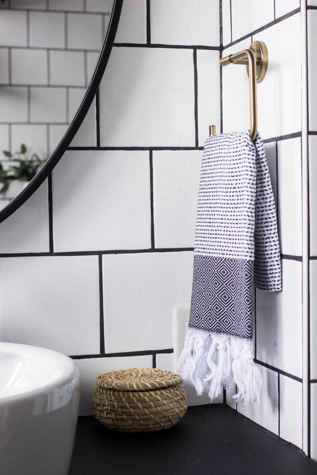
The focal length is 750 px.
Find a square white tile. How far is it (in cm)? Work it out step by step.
Location: (280, 80)
Opposite edges: (277, 136), (286, 18)
Size in the image = sqrt((286 - 277)^2 + (136 - 18)^2) = 118 px
Physical size: about 16.5 cm
Depth = focal length * physical size / size in the image = 750 * 16.5 / 118 = 104.9 cm
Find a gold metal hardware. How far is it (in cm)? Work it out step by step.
Location: (253, 74)
Opposite edges: (251, 43), (253, 140)
Size in the image = sqrt((253 - 251)^2 + (140 - 43)^2) = 97 px
Physical size: about 13.9 cm
Depth = focal length * physical size / size in the image = 750 * 13.9 / 97 = 107.5 cm
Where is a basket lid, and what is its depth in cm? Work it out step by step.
Location: (137, 379)
Opposite edges: (95, 380), (181, 378)
Size in the image = sqrt((181 - 95)^2 + (380 - 378)^2) = 86 px
Physical size: about 12.4 cm
Depth = focal length * physical size / size in the image = 750 * 12.4 / 86 = 108.1 cm
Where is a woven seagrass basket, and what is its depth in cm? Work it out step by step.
Location: (138, 400)
Opposite edges: (92, 400), (186, 399)
Size in the image = sqrt((186 - 92)^2 + (400 - 399)^2) = 94 px
Physical size: about 13.3 cm
Depth = focal length * physical size / size in the image = 750 * 13.3 / 94 = 106.1 cm
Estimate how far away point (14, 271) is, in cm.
113.9
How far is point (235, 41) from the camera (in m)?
1.178
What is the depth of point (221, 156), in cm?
108.6
